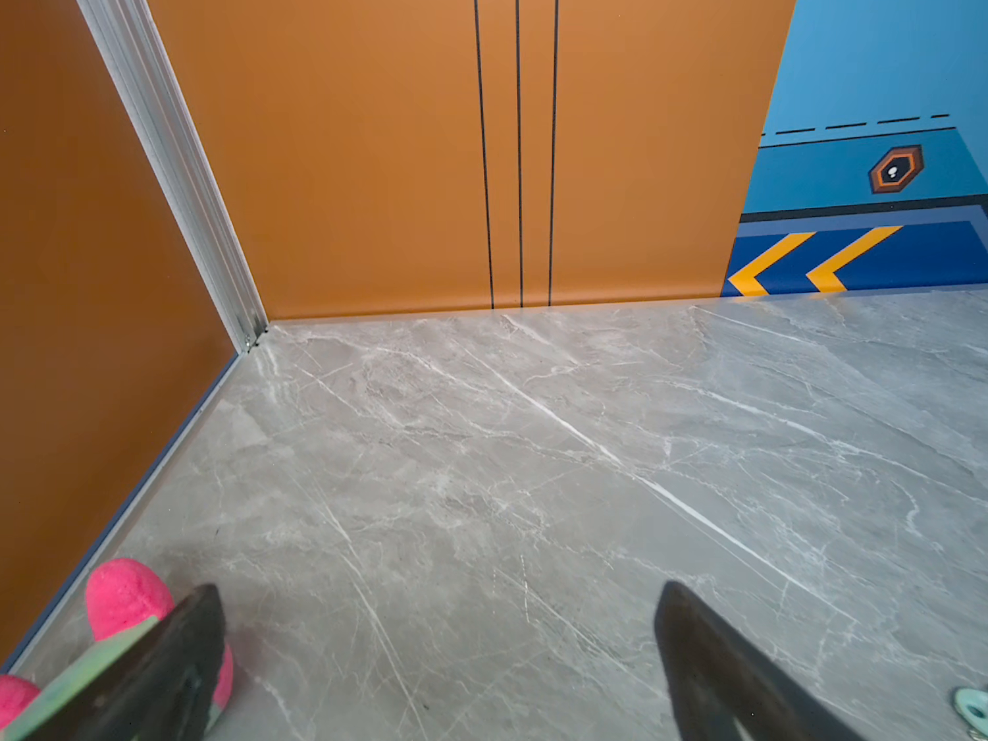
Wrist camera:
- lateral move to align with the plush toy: left: 17.1 cm
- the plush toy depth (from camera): 24.2 cm
